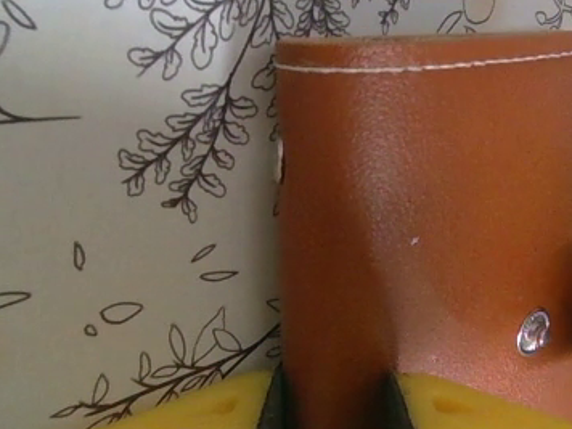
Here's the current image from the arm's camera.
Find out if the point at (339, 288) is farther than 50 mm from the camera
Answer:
Yes
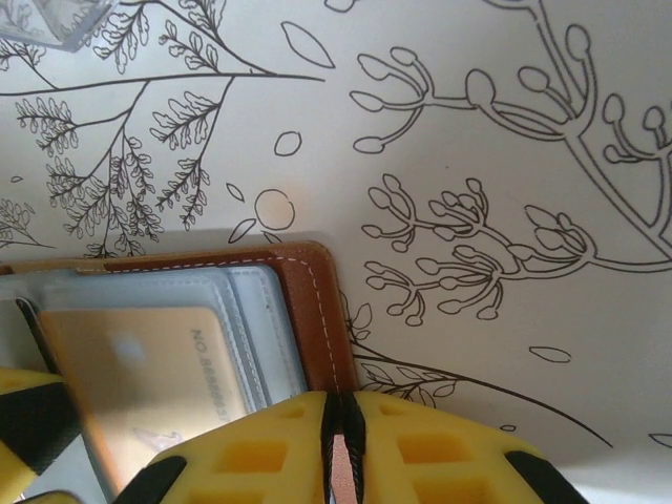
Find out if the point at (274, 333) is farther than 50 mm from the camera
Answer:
Yes
